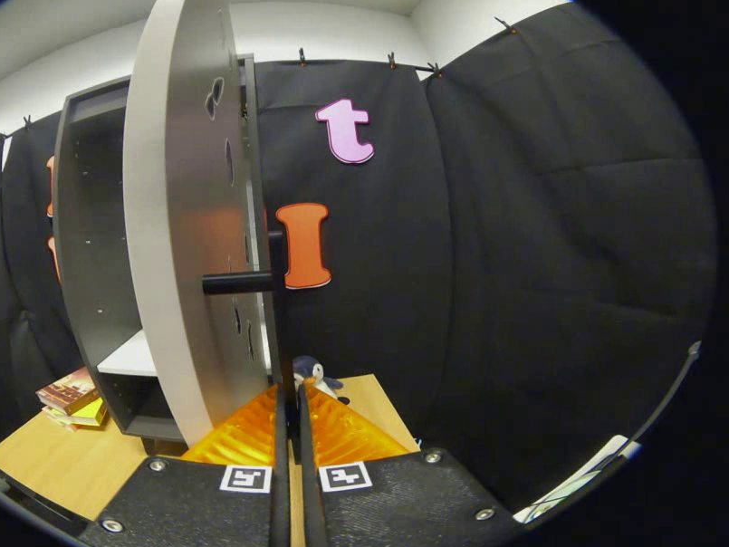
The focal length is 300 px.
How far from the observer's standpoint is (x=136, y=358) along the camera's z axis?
0.09 metres

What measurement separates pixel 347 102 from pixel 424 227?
0.12 meters

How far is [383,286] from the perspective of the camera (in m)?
0.23

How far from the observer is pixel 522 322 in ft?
0.67

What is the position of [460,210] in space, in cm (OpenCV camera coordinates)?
(7.8, -5.5, 22.2)

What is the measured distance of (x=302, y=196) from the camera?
19.7 centimetres

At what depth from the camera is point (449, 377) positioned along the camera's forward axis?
10.02 inches

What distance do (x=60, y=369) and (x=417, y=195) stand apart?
0.39 meters

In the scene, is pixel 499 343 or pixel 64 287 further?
pixel 499 343

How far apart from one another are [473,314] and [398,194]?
125mm

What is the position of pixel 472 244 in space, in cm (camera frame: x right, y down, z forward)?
(8.6, -2.5, 22.2)

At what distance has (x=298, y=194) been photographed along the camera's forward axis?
0.644 ft

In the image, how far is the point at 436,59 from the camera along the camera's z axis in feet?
0.68

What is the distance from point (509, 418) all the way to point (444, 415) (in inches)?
2.89

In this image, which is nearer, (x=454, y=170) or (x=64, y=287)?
(x=64, y=287)

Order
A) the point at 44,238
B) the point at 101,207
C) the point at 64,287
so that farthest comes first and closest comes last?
the point at 44,238 > the point at 101,207 > the point at 64,287

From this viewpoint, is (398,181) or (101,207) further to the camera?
(398,181)

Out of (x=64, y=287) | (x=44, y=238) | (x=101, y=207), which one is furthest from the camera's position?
(x=44, y=238)

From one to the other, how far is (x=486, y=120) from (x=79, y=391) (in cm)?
36.0

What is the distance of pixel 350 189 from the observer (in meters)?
0.20

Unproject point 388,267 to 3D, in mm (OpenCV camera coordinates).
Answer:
(18, -5, 222)

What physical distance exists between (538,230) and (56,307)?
1.321ft

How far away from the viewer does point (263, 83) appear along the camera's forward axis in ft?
0.57
